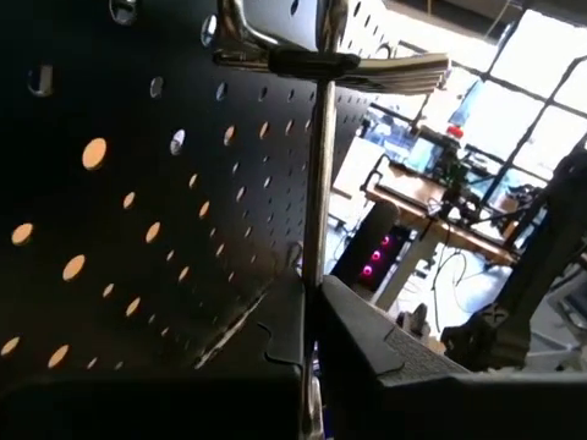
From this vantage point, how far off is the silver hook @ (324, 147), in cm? ~9.2 centimeters
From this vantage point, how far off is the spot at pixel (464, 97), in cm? ~354.9 centimeters
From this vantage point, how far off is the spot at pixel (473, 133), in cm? ~349.1 centimeters
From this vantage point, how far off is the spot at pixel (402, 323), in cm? ~75.4 centimeters
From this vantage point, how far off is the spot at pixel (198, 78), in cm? ~9.5 centimeters
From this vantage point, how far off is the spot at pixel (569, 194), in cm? ~51.3 centimeters
